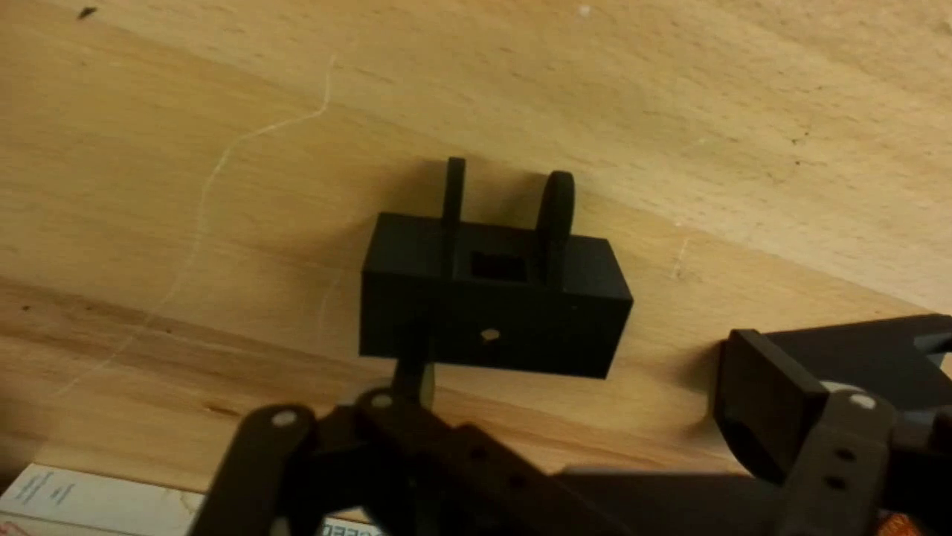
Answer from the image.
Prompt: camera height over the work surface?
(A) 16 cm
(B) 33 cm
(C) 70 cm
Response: (A)

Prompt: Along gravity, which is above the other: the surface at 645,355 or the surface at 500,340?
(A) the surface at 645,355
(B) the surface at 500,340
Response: (B)

